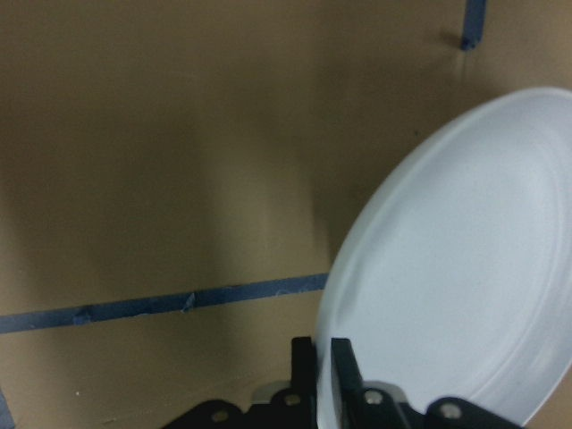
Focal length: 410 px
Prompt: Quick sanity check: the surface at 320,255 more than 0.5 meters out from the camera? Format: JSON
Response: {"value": false}

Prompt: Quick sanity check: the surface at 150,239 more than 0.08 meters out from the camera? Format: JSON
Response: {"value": true}

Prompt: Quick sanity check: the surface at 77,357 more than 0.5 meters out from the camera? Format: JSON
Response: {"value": false}

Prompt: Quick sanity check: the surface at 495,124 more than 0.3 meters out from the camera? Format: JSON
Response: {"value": false}

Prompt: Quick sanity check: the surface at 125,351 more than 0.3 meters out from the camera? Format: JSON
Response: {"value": false}

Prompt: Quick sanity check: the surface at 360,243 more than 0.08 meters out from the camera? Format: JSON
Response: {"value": true}

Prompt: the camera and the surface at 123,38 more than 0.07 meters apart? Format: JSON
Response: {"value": true}

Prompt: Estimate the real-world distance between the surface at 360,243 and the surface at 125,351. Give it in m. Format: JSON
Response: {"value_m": 0.133}

